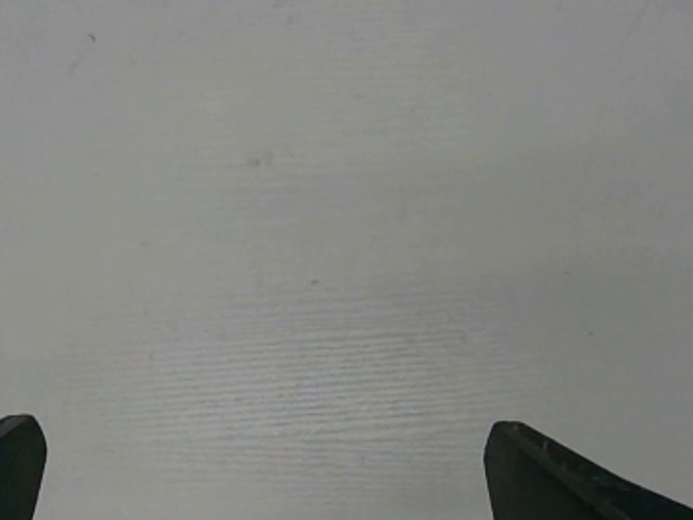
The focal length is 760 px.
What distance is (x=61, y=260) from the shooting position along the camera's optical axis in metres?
0.324

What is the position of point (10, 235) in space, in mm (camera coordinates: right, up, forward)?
(-149, 11, 328)

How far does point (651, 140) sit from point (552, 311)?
85mm

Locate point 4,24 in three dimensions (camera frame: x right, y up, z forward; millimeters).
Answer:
(-162, 111, 360)

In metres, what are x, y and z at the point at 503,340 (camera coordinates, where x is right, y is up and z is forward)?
(0.063, -0.033, 0.308)

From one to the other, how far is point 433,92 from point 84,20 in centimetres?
16.5

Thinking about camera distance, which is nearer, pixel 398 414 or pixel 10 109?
pixel 398 414

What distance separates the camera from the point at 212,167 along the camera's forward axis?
335 millimetres

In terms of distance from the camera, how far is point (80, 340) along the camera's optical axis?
313mm

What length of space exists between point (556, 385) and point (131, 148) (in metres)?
0.207

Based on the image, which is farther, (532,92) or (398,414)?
(532,92)

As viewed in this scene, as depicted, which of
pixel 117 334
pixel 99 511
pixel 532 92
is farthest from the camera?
pixel 532 92

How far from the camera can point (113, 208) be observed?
330 millimetres

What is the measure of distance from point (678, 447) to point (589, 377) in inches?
1.66

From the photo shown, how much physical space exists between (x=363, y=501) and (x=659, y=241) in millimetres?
159

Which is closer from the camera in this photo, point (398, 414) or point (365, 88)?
point (398, 414)

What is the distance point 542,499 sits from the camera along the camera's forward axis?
0.117 m

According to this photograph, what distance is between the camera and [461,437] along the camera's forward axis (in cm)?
29.7

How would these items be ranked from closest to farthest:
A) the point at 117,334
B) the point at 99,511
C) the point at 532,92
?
the point at 99,511
the point at 117,334
the point at 532,92

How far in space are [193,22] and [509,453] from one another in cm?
28.1

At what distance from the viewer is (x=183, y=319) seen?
1.032ft

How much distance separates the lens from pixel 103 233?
0.327 m

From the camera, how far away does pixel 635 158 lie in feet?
1.080
